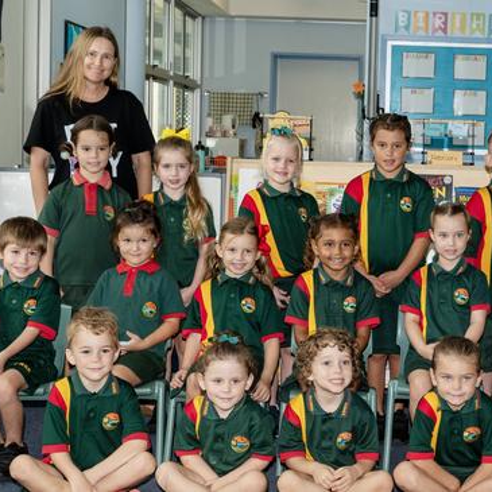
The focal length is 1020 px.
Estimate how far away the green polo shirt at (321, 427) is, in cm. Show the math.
Edges: (278, 434), (378, 434)
Real span ≈ 30.8 cm
Span in the image = 378 - 278 = 100 px
Distance = focal length * real span / span in the image = 1020 * 30.8 / 100 = 314.2 cm
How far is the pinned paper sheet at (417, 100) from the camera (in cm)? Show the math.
Edges: (400, 100), (433, 100)
Real span ≈ 24.5 cm
Span in the image = 433 - 400 = 33 px
Distance = focal length * real span / span in the image = 1020 * 24.5 / 33 = 757.3 cm
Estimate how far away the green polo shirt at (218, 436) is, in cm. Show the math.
Edges: (173, 439), (276, 439)
Real span ≈ 31.0 cm
Span in the image = 276 - 173 = 103 px
Distance = focal length * real span / span in the image = 1020 * 31.0 / 103 = 307.0 cm
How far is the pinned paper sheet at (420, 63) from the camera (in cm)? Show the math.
Edges: (401, 65), (435, 65)
Real span ≈ 24.3 cm
Span in the image = 435 - 401 = 34 px
Distance = focal length * real span / span in the image = 1020 * 24.3 / 34 = 729.0 cm
